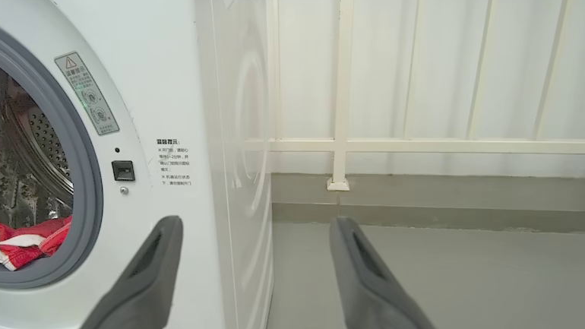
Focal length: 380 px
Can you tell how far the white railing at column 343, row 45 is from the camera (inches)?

The z-distance from the camera to the white railing at column 343, row 45 is 47.6 in.

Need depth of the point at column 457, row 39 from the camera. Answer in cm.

The distance between the lens and the point at column 457, row 39 is 130.0 cm.

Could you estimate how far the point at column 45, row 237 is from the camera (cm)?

In this image, the depth of the point at column 45, row 237 is roughly 47.9 cm.

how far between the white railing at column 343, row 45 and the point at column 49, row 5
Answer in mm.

The white railing at column 343, row 45 and the point at column 49, row 5 are 993 mm apart.

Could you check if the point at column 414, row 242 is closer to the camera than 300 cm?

Yes

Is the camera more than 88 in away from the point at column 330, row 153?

No

